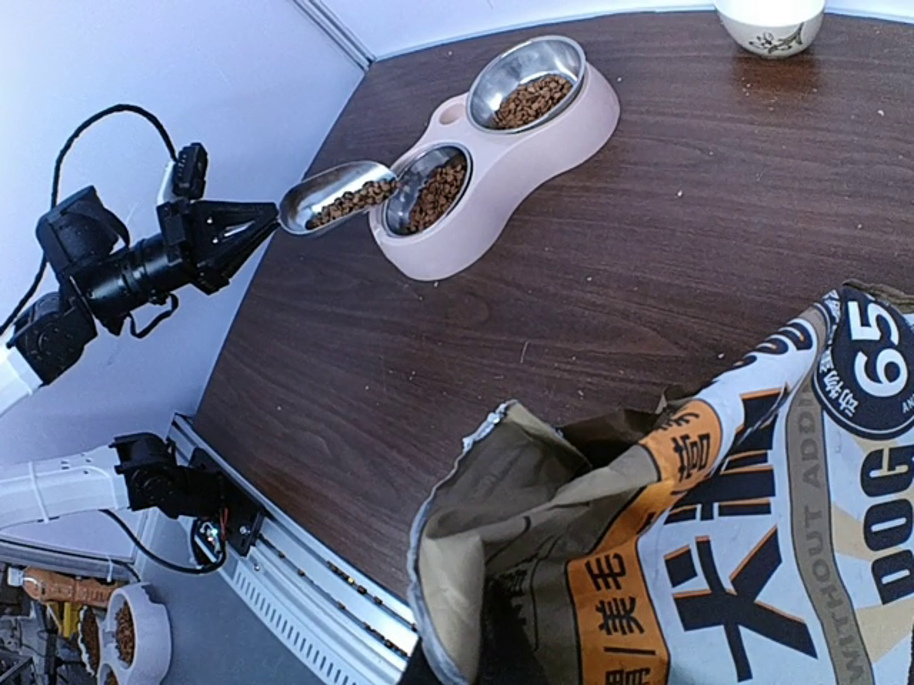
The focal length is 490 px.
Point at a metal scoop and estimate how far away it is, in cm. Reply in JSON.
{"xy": [316, 193], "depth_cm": 42.7}
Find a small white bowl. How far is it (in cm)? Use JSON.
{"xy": [776, 29], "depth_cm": 31.2}
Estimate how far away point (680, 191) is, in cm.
38.0
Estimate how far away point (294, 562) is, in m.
0.456
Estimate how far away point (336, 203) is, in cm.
42.9
